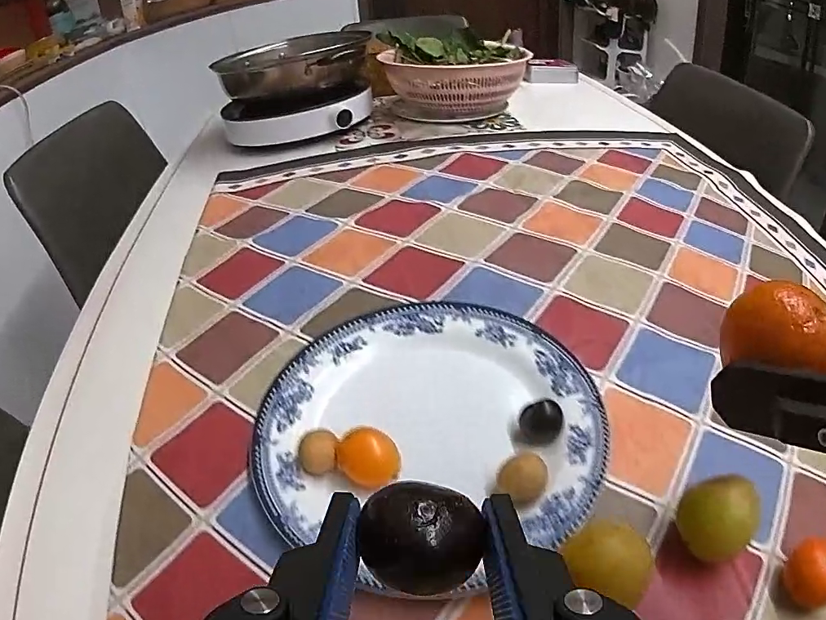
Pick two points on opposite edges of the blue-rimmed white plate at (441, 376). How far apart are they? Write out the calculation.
True size: about 22.0 cm
Edges: (255, 422), (607, 426)
Apparent size = sqrt((607 - 255)^2 + (426 - 422)^2) = 352 px
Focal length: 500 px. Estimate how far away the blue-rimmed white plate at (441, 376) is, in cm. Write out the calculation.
Distance = focal length * true size / apparent size = 500 * 22.0 / 352 = 31.2 cm
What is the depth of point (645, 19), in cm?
152.4
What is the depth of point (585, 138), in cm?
66.1
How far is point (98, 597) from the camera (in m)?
0.24
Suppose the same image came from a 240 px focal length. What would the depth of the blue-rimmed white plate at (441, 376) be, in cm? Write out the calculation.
Distance = focal length * true size / apparent size = 240 * 22.0 / 352 = 15.0 cm
